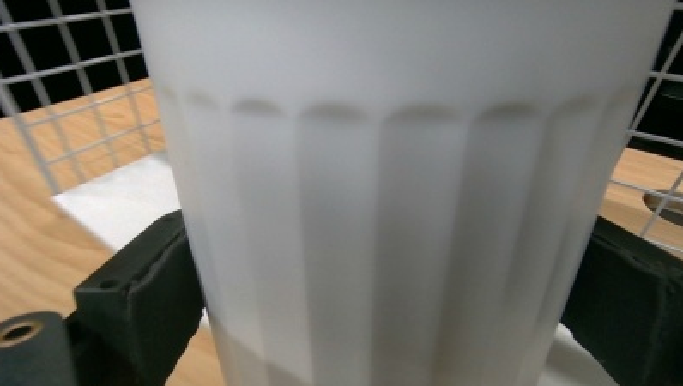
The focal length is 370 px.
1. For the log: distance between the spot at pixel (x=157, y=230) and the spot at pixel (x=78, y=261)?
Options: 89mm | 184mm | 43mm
184mm
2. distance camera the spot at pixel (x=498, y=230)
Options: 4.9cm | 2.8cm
4.9cm
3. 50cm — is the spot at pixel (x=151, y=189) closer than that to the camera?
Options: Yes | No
Yes
